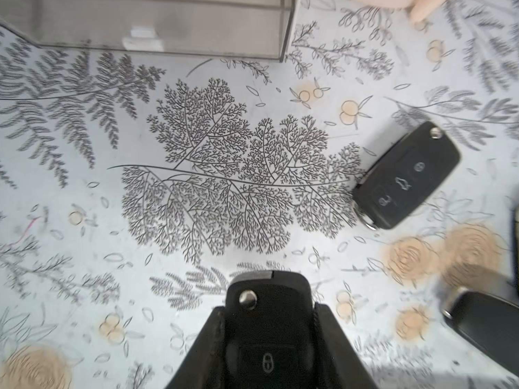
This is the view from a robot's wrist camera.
Query: Scanning the image from left to right, is the fob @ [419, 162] passed before the black flip car key @ [269, 314]? Answer in JSON.
Result: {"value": "no"}
Query: Suppose the black flip car key @ [269, 314] and the fob swapped positions. From the camera's view, which side of the black flip car key @ [269, 314] would the fob sit on, right or left? Answer in JSON.
Result: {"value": "left"}
Query: If the photo were read like a map with north at the top, which of the fob or the black flip car key @ [269, 314] would be further south? Answer in JSON.
Result: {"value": "the black flip car key"}
Query: If depth keying removed only the more distant of the fob and the black flip car key @ [269, 314], would the black flip car key @ [269, 314] disappear from the picture? Answer in JSON.
Result: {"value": "no"}
Query: Ranking the objects by how close they appear to the image's bottom edge, closest first, does the fob rank above the black flip car key @ [269, 314]? Answer in JSON.
Result: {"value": "no"}
